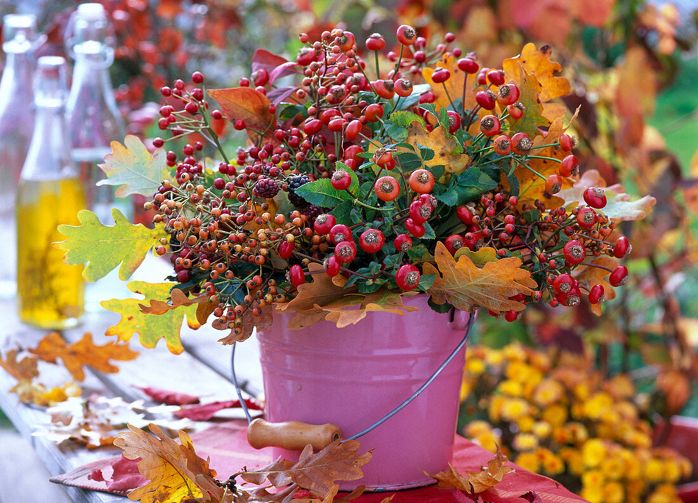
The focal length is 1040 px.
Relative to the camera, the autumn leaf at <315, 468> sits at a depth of 747 mm.
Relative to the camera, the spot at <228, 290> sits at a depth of 745 mm.
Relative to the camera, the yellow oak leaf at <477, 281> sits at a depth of 710 mm.
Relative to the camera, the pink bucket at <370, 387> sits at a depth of 770 mm.
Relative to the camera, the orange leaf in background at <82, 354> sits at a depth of 1016 mm.
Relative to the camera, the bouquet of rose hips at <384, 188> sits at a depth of 691 mm.
